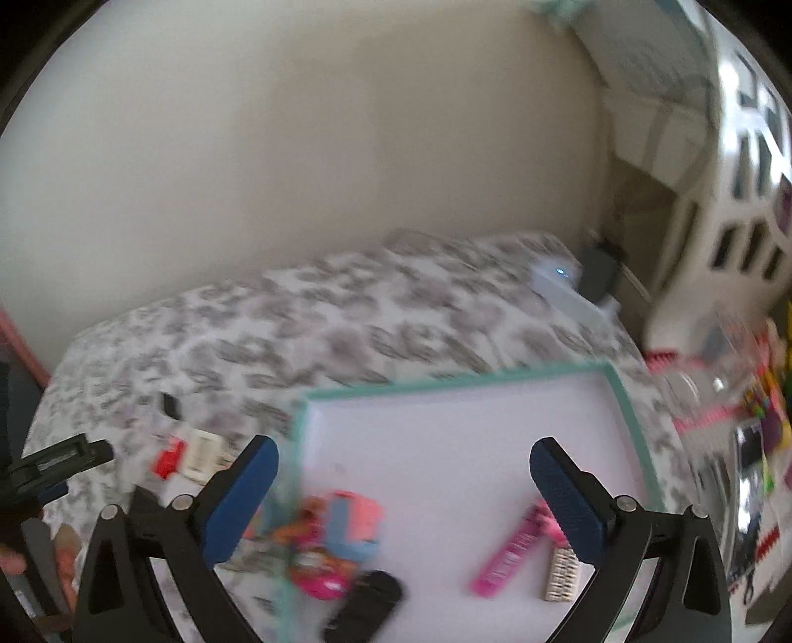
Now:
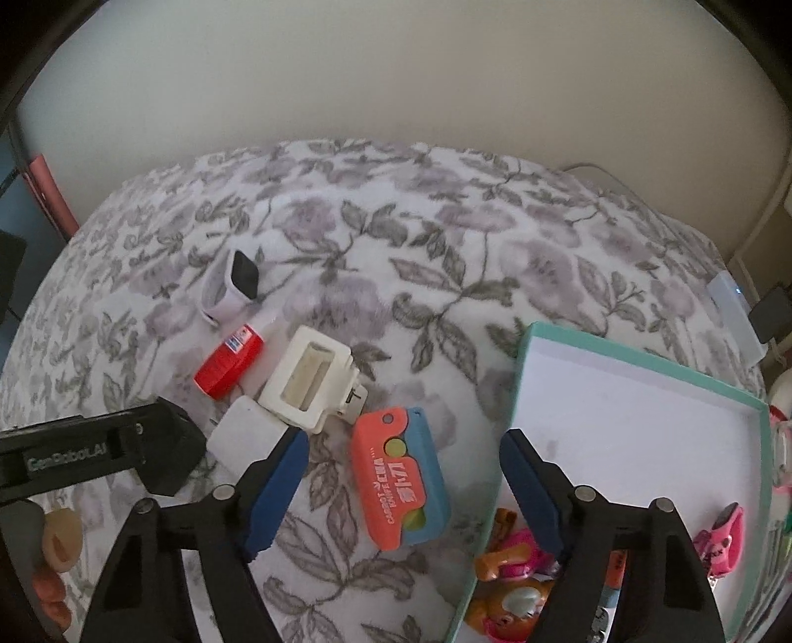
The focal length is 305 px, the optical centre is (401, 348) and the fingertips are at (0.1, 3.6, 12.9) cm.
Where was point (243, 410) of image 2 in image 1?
[176, 481]
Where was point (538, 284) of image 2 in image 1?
[335, 360]
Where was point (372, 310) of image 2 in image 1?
[233, 411]
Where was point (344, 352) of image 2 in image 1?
[218, 439]
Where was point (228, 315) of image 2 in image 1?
[166, 432]
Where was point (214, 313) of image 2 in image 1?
[159, 432]
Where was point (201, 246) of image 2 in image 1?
[144, 389]
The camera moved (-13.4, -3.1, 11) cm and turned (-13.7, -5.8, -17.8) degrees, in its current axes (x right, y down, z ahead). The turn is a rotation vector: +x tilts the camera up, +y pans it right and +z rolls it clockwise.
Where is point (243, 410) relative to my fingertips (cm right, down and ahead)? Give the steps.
Same point in image 1: (176, 481)
Lens distortion: too large to triangulate
Depth by eye ≈ 14.7 cm
Right of the camera ≈ -8.5 cm
Down from the camera ≈ 3.4 cm
Offset = (right, down, depth) - fingertips = (-8.5, 3.4, 14.7) - (0.1, 3.6, 12.9) = (-8.6, -0.2, 1.8) cm
Between the fingers? no
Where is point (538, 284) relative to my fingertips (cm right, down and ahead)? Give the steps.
Same point in image 1: (335, 360)
Lens distortion: too large to triangulate
Depth by eye ≈ 21.5 cm
Right of the camera ≈ 10.6 cm
Down from the camera ≈ -5.0 cm
Offset = (right, down, depth) - fingertips = (10.6, -5.0, 21.5) - (0.1, 3.6, 12.9) = (10.5, -8.6, 8.6) cm
Between the fingers? no
